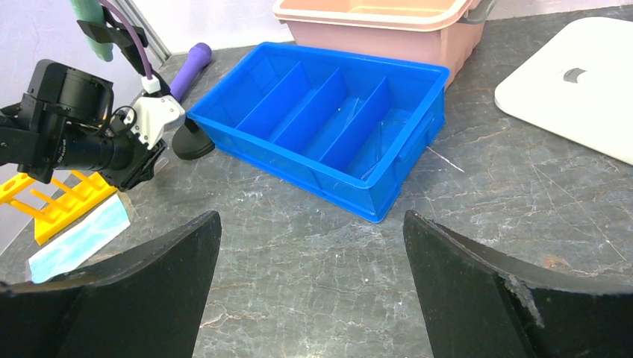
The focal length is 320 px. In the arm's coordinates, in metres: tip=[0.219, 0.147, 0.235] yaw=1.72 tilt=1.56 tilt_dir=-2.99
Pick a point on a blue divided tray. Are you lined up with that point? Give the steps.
Blue divided tray: at (324, 115)
Where the gripper would land if lowered straight down: (384, 332)
Offset right in the picture ≈ -0.047 m
Offset up in the picture ≈ 0.317 m
Picture right, in the arm's axes = (cos(yaw), sin(yaw)) = (cos(1.72), sin(1.72)) = (-0.149, 0.989)
Picture up, in the arm's axes = (-sin(yaw), cos(yaw)) = (-0.989, -0.149)
Move = offset right * picture right + offset up * picture up = -0.047 * (-0.149, 0.989) + 0.317 * (-0.989, -0.149) = (-0.307, -0.094) m
Goal = tip + move = (0.219, 0.147) + (-0.307, -0.094) = (-0.088, 0.053) m
Distance to move = sqrt((-0.307)^2 + (-0.094)^2) = 0.321 m
Lined up (within 0.02 m)? 0.321 >= 0.02, so no
